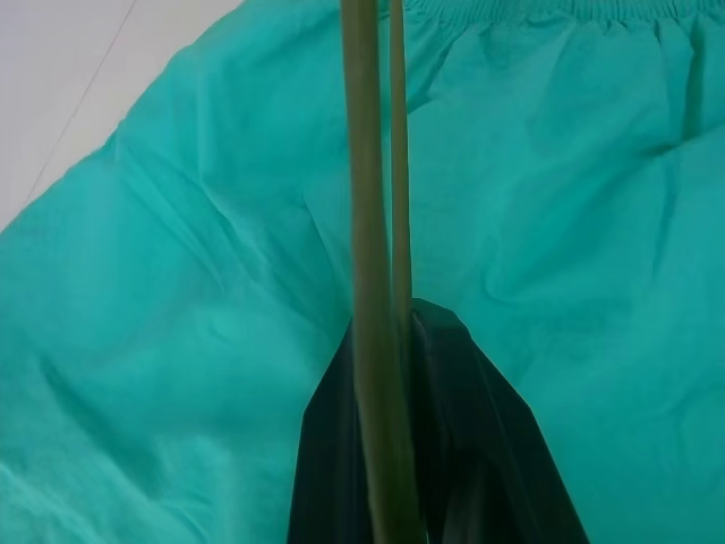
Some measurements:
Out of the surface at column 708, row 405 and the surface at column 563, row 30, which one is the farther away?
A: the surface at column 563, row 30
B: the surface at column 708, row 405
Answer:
A
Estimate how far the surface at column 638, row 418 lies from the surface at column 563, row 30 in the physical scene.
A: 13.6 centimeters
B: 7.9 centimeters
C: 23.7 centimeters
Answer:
A
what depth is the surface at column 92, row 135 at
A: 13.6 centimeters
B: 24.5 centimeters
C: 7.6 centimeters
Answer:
B
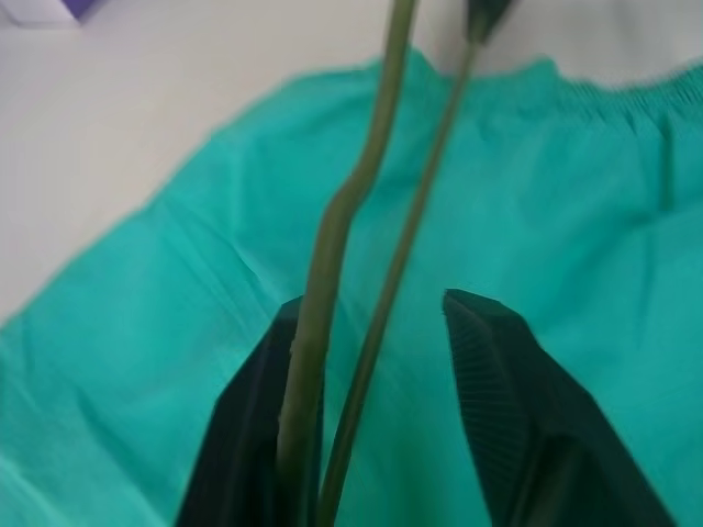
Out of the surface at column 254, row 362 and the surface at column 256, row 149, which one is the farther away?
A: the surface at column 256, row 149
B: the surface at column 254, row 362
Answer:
A
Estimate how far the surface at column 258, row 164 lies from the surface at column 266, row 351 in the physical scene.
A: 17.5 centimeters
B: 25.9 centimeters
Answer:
A
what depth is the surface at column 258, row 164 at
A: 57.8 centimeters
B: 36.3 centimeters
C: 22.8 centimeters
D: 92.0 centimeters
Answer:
C
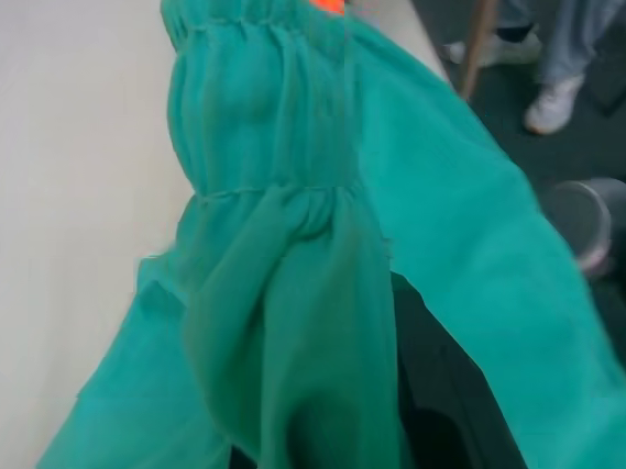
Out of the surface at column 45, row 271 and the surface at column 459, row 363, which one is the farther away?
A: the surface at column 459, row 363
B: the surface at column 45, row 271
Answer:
B
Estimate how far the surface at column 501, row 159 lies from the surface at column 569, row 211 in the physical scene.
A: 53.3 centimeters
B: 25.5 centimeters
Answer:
B
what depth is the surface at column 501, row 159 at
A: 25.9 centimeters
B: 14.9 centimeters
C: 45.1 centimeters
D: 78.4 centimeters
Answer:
B
